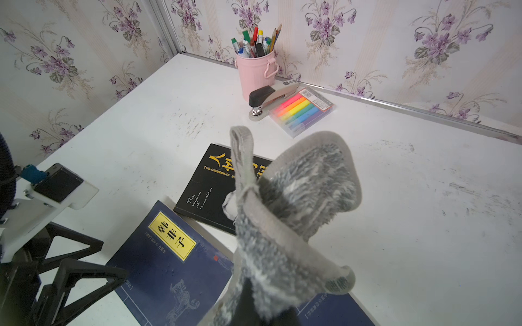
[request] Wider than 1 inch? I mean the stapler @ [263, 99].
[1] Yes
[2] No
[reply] 1
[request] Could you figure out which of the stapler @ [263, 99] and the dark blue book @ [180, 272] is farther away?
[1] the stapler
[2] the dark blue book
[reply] 1
